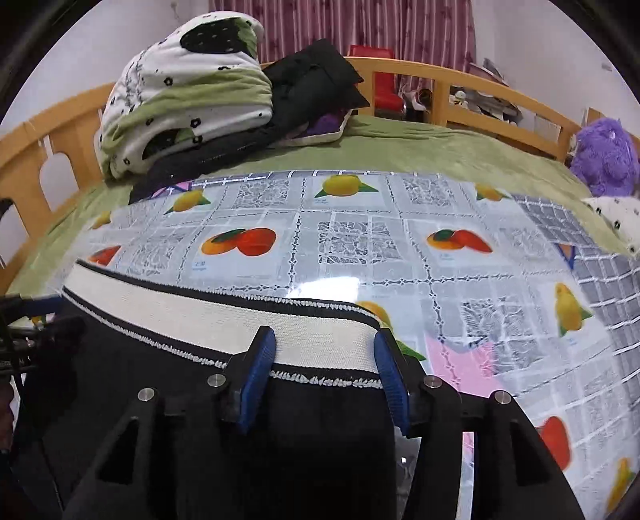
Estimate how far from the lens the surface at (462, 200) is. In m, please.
0.314
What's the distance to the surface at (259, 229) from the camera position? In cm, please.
27.1
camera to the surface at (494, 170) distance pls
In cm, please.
46.3
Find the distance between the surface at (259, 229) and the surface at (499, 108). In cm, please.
203.2
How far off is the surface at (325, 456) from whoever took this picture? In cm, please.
7.8
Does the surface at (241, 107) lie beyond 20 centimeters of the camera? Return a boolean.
True
